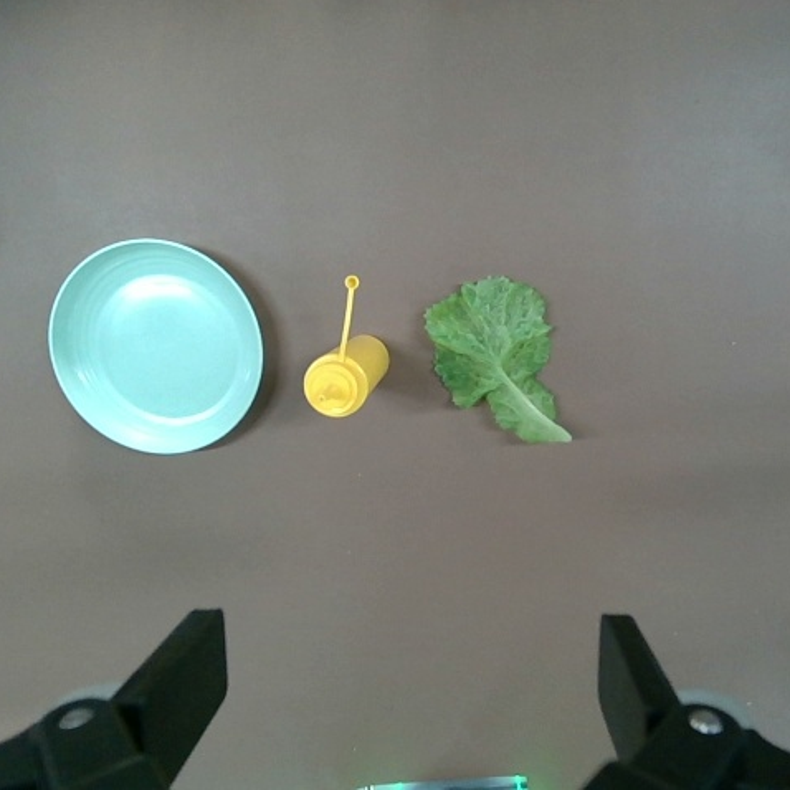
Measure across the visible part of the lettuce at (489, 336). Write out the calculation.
Physical size ≈ 14.1 cm
Edge pixels: (479, 280), (507, 429)
Apparent size = √((507 - 479)² + (429 - 280)²) = 152 px
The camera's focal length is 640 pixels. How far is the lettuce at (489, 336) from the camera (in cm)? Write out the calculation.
Distance = focal length × physical size / apparent size = 640 × 14.1 / 152 = 59.4 cm
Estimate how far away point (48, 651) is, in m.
0.68
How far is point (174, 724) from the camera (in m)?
0.12
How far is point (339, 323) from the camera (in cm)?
60.7
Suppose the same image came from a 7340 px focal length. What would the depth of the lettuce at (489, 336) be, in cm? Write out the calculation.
Distance = focal length × physical size / apparent size = 7340 × 14.1 / 152 = 680.9 cm
